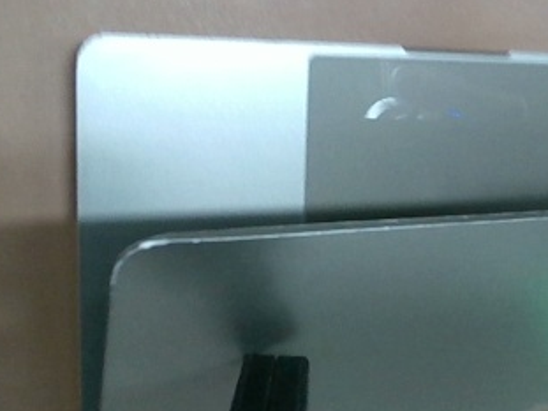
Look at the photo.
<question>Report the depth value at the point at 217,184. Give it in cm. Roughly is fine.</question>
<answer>Approx. 26 centimeters.</answer>
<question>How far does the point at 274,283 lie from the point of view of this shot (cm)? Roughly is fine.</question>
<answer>Approx. 18 centimeters.</answer>
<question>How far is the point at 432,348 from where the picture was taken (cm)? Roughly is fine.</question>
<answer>Approx. 21 centimeters.</answer>
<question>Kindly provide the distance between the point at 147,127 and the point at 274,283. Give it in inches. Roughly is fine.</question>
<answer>Approx. 4 inches.</answer>
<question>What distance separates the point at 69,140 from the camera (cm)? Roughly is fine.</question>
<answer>Approx. 24 centimeters.</answer>
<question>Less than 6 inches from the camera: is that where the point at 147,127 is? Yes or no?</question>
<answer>No.</answer>
